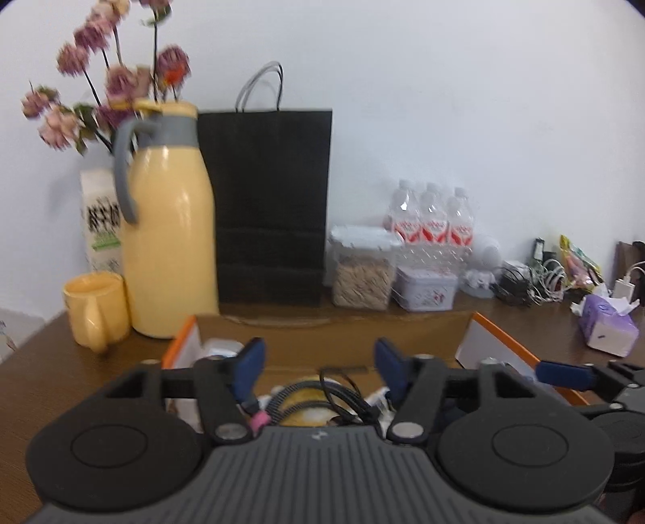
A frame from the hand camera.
lens-to-point at <485, 247> distance (cm) = 58
lens-to-yellow mug near <95, 310> distance (cm) = 28
lens-to-point at <502, 184> distance (cm) = 60
lens-to-point at <368, 215> distance (cm) = 60
lens-to-point at <382, 272> distance (cm) = 49
